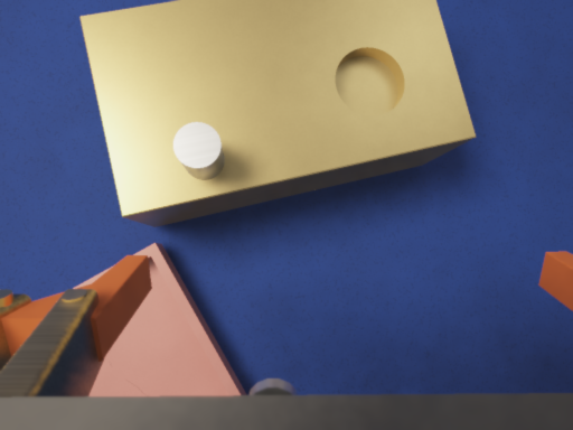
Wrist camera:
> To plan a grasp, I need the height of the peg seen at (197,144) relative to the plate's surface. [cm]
~2.1 cm
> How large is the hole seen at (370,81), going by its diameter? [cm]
~3.0 cm
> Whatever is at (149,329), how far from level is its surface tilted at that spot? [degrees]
~0 deg
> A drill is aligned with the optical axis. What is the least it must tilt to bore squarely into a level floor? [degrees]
~8 deg
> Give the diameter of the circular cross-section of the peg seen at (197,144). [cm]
~1.6 cm
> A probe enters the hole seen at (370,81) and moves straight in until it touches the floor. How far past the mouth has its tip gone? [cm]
~0.7 cm
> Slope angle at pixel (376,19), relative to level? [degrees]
~0 deg
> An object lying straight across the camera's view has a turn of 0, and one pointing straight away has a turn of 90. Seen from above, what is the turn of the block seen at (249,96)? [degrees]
~14 deg
